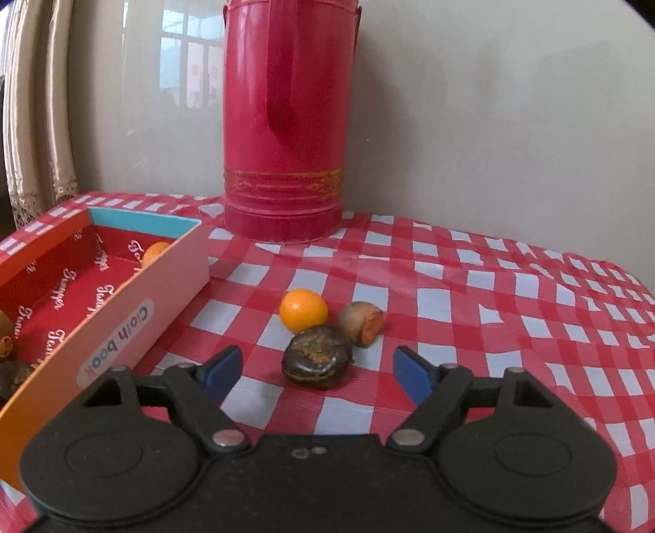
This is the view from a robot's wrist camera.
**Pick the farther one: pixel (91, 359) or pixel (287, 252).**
Pixel (287, 252).

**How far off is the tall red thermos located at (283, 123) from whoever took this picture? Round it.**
10 in.

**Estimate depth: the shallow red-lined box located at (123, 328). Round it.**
6 in.

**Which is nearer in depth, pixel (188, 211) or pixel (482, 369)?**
Pixel (482, 369).

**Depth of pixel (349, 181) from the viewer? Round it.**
17 in.

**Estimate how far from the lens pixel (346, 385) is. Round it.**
7 in.

